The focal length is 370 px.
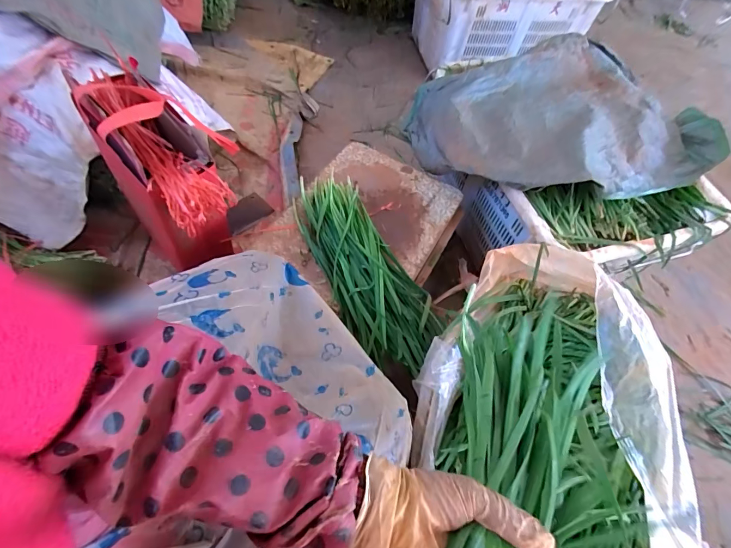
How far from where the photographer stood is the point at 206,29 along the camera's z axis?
152.5cm

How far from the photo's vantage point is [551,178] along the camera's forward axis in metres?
0.723

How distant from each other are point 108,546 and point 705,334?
134.2 cm

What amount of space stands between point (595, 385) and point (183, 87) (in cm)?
120.5

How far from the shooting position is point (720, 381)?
0.954m

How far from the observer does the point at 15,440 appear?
0.190 meters

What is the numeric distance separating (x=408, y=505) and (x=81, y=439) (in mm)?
204

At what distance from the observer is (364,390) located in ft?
1.507

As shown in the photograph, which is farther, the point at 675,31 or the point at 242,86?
the point at 675,31

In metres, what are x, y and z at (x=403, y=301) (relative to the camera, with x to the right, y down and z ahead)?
(0.068, 0.049, 0.667)

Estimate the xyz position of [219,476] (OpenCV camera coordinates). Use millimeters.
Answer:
(-91, 126, 232)

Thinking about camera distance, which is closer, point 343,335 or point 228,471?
point 228,471

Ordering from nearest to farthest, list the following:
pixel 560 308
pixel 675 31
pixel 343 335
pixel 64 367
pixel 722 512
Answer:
pixel 64 367, pixel 343 335, pixel 560 308, pixel 722 512, pixel 675 31

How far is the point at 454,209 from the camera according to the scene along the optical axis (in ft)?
2.775

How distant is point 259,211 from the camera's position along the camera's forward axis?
3.724 feet

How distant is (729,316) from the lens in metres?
1.042

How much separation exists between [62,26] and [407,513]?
1.152 metres

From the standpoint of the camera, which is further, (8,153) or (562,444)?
(8,153)

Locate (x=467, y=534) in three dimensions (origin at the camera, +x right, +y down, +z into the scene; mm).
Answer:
(70, 178, 254)

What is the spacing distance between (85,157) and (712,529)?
5.156 ft

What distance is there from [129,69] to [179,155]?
25.7 centimetres

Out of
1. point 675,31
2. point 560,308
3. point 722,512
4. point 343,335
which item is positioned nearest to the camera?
point 343,335

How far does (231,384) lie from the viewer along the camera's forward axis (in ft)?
0.890
